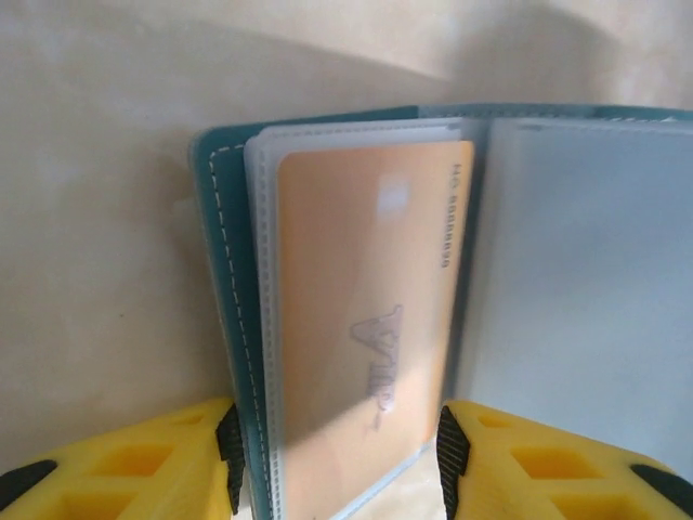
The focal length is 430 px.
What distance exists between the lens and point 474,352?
0.121m

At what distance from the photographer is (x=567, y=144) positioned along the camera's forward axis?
9.5cm

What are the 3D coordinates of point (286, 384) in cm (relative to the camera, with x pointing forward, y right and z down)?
(8.5, -1.1, 2.4)

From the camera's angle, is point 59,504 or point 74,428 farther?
point 74,428

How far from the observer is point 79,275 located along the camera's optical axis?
75 mm

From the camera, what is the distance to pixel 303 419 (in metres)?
0.091

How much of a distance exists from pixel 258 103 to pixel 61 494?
7.1 centimetres

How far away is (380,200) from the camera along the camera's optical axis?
84mm

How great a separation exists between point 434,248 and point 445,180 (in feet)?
0.052

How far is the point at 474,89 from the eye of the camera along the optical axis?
0.112 m

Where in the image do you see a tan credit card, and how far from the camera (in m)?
(363, 326), 0.093 m

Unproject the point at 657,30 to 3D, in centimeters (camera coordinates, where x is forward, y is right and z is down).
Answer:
(14.9, 11.3, -8.2)

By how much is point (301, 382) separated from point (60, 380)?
4.5 centimetres

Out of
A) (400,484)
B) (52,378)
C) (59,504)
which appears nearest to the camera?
(59,504)

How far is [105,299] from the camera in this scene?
7.8cm

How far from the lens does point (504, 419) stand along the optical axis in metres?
0.079

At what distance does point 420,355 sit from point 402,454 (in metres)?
0.033

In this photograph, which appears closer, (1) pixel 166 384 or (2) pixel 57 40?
(2) pixel 57 40
